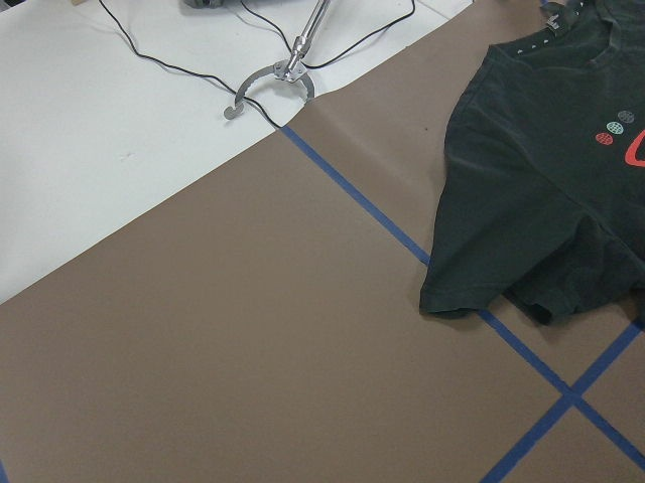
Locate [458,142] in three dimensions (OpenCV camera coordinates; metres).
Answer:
(0.150, -0.114, 0.522)

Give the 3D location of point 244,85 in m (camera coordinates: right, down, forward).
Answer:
(-0.120, -0.243, 0.714)

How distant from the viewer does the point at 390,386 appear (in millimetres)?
399

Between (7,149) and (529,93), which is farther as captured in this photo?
(7,149)

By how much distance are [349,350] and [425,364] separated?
0.07 m

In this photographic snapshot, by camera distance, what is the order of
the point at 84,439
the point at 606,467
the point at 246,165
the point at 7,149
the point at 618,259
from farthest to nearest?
the point at 7,149, the point at 246,165, the point at 618,259, the point at 84,439, the point at 606,467

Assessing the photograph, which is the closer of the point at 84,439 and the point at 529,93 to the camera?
the point at 84,439

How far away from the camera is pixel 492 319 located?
0.42 m

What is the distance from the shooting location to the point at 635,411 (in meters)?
0.38

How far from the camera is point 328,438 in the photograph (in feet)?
1.25

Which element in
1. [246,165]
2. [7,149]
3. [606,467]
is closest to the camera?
[606,467]

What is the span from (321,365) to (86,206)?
1.397 ft

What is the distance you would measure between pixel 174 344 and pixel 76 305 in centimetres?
11.2

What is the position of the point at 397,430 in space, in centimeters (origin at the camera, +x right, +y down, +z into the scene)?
(6.1, 15.2, 38.2)

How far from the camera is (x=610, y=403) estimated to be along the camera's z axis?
380 millimetres

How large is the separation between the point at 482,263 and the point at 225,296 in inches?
9.70

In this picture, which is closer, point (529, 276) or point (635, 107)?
point (529, 276)

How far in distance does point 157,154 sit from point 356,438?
494mm

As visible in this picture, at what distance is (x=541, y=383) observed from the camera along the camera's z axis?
392 millimetres

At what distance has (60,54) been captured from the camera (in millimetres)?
806

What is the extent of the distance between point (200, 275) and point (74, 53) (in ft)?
1.92

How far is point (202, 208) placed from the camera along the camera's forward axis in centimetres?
50.2

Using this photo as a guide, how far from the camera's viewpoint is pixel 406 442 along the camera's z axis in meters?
0.38
